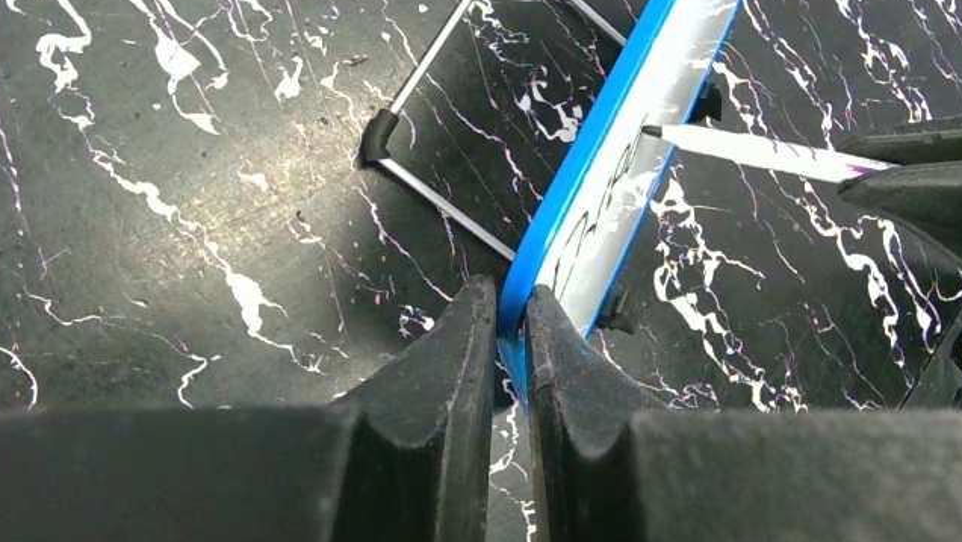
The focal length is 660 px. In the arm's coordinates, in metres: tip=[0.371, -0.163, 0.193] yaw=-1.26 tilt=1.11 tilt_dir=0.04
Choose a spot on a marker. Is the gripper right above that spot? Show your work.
Marker: pixel (750, 150)
Going straight down, the gripper lands at: (335, 306)
Offset right in the image ≈ 0.095 m
Offset up in the image ≈ 0.048 m
Image right, in the arm's axes = (cos(yaw), sin(yaw)) = (cos(-1.26), sin(-1.26)) = (0.306, -0.952)
Image up, in the arm's axes = (-sin(yaw), cos(yaw)) = (0.952, 0.306)
Move = offset right × image right + offset up × image up = 0.095 × (0.306, -0.952) + 0.048 × (0.952, 0.306) = (0.075, -0.076) m
Target = tip + move = (0.371, -0.163) + (0.075, -0.076) = (0.446, -0.239) m
Distance to move = √(0.075² + (-0.076)²) = 0.107 m
Lined up (within 0.02 m)? 0.107 ≥ 0.02, so no
